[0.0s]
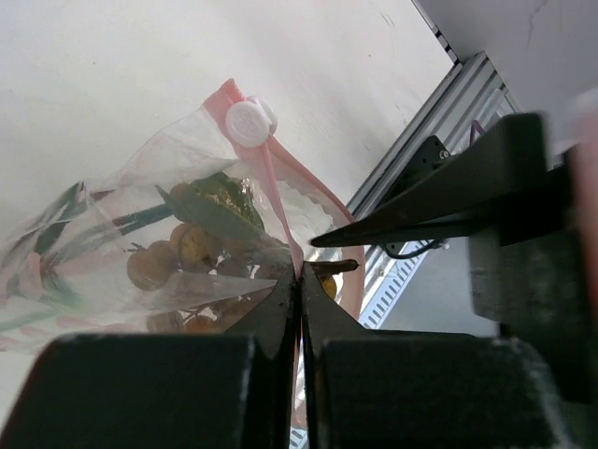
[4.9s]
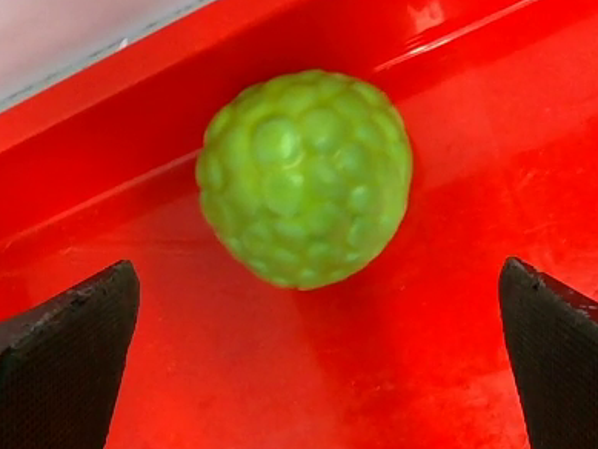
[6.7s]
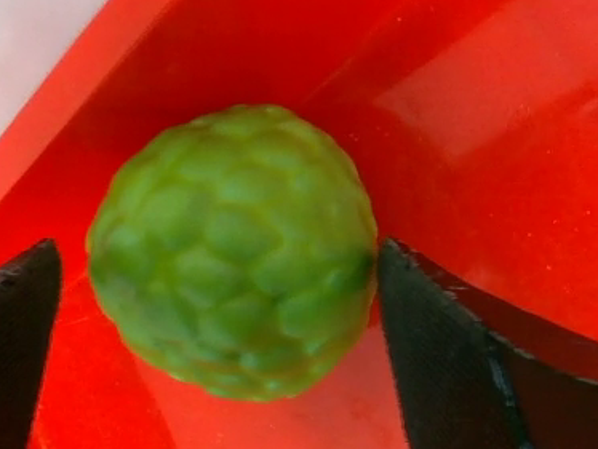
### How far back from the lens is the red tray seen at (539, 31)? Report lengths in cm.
Roughly 15.3 cm.

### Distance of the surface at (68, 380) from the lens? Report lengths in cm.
The depth is 27.6 cm.

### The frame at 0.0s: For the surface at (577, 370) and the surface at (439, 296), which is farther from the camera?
Looks like the surface at (439, 296).

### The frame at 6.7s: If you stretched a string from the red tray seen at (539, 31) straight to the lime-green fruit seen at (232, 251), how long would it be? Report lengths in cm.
9.1 cm or so.

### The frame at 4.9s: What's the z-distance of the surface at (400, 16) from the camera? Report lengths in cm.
Looks like 20.9 cm.

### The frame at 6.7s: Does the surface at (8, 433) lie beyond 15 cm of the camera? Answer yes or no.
no

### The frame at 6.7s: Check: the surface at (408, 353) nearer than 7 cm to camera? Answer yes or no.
no

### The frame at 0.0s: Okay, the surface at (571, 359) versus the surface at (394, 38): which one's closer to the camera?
The surface at (571, 359), I think.

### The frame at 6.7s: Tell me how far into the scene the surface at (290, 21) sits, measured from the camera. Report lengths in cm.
14.7 cm, roughly.

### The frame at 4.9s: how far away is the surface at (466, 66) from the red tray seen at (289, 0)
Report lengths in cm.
Approximately 8.7 cm.

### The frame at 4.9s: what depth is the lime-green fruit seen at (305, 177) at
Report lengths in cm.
It's roughly 17.9 cm from the lens.

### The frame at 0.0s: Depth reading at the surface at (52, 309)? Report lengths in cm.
I'd estimate 33.3 cm.

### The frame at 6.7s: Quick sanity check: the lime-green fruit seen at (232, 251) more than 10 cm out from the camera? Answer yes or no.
yes

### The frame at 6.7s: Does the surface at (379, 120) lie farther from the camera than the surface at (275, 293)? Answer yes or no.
yes

